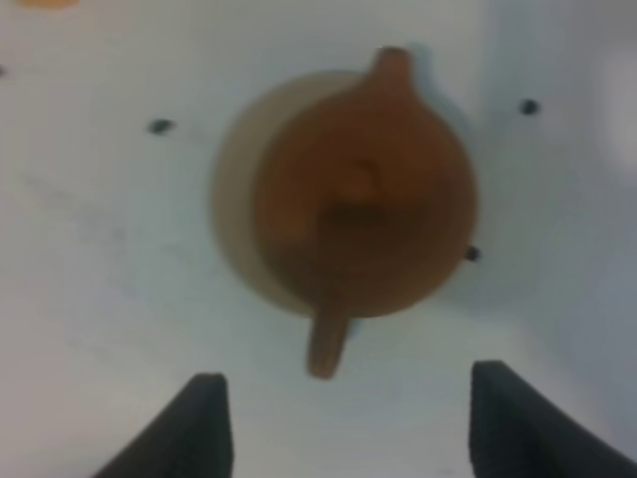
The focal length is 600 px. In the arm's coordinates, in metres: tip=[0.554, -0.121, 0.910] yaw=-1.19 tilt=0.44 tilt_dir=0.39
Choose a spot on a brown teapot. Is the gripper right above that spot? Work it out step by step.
Brown teapot: pixel (364, 209)
Where the gripper would land: (320, 338)
Error right in the image ≈ 0.016 m
Error up in the image ≈ 0.044 m
Image right, in the arm's axes = (cos(yaw), sin(yaw)) = (cos(-1.19), sin(-1.19)) = (0.372, -0.928)
Image up, in the arm's axes = (-sin(yaw), cos(yaw)) = (0.928, 0.372)
Move = error right · image right + error up · image up = 0.016 · (0.372, -0.928) + 0.044 · (0.928, 0.372) = (0.047, 0.002) m
New position = tip + move = (0.554, -0.121) + (0.047, 0.002) = (0.601, -0.119) m
Distance to move = √(0.047² + 0.002²) = 0.047 m
Lined up (within 0.02 m)? 0.047 ≥ 0.02, so no
